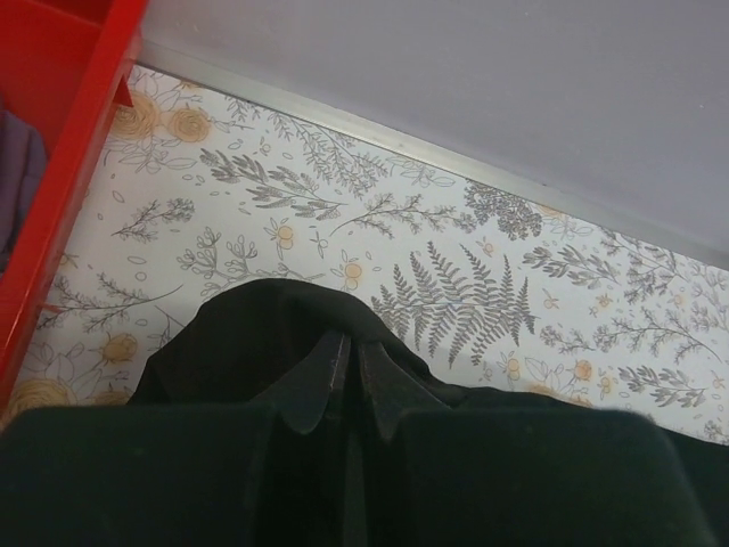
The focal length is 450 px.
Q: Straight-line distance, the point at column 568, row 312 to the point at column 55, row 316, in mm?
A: 395 millimetres
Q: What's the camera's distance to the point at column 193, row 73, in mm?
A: 336 millimetres
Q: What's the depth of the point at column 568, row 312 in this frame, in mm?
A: 396 millimetres
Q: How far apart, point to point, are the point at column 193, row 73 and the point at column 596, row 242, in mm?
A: 382 millimetres
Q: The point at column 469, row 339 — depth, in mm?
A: 359 millimetres
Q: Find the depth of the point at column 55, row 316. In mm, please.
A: 274 millimetres
